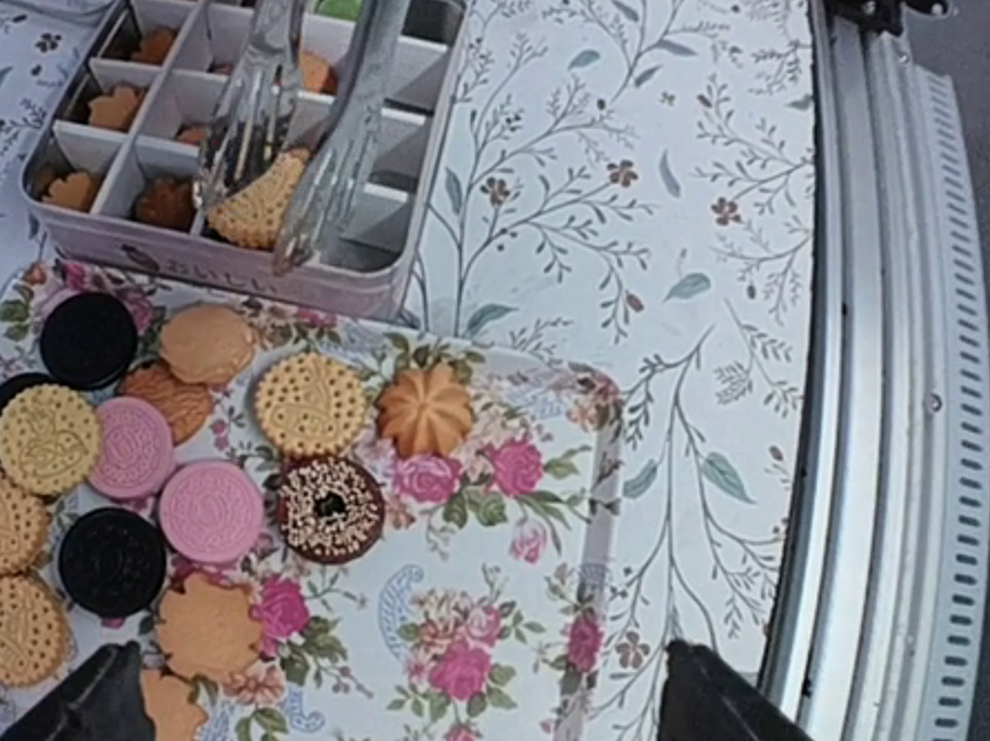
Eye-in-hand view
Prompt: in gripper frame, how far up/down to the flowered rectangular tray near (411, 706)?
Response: 18.0 cm down.

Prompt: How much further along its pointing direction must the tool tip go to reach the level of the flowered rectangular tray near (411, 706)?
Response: 12.0 cm.

